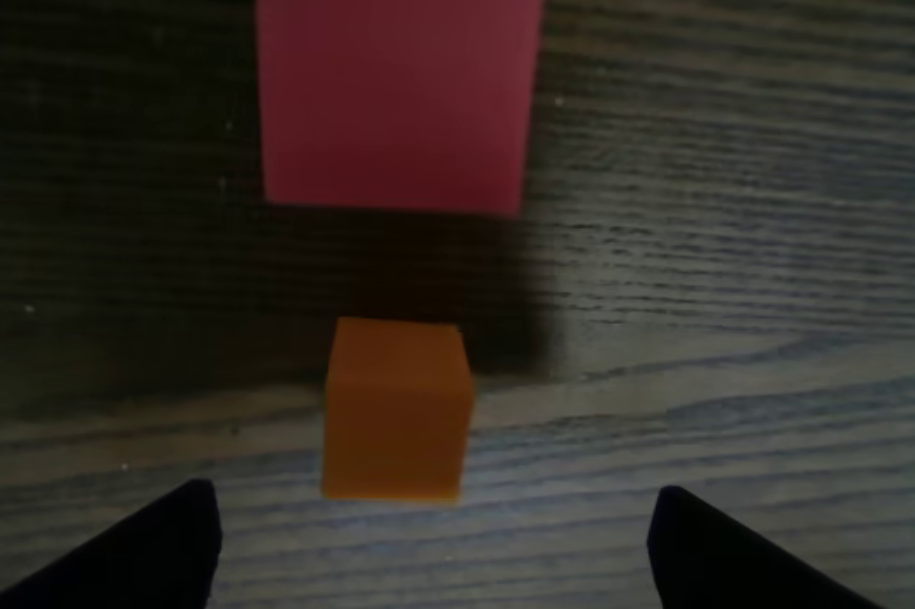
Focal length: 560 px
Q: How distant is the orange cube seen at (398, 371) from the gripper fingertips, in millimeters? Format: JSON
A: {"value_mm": 26}
